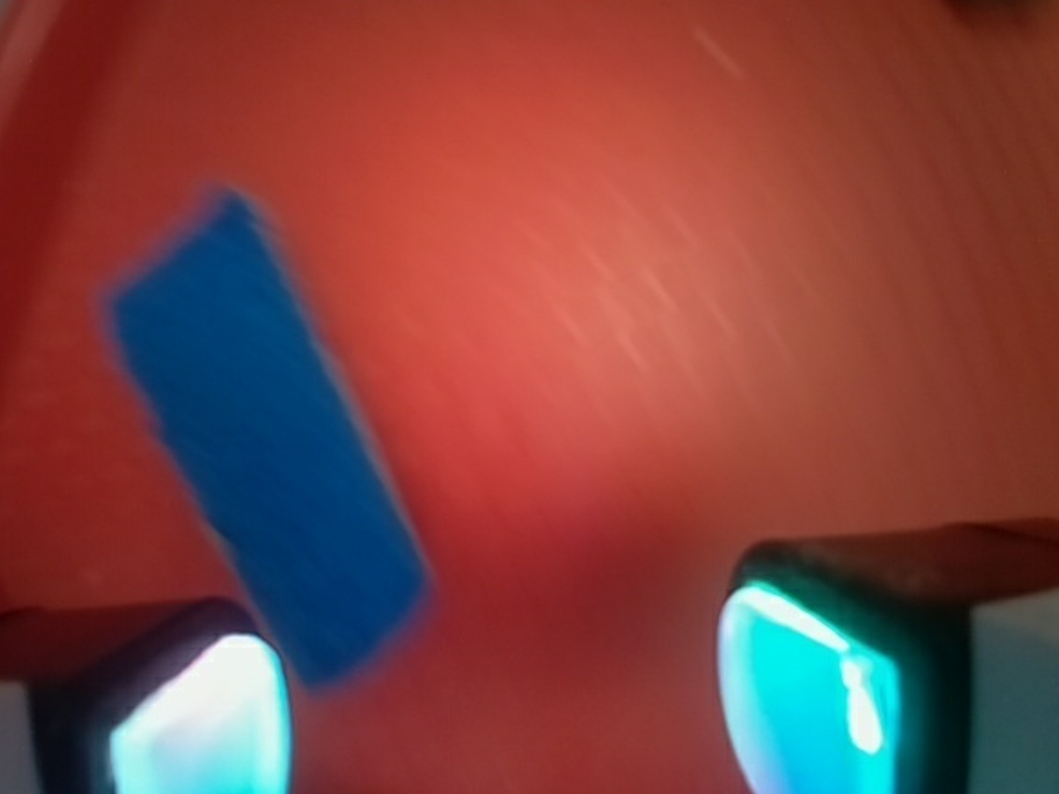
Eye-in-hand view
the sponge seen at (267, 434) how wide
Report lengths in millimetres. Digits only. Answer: 33
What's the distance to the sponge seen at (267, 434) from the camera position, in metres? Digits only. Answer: 0.109
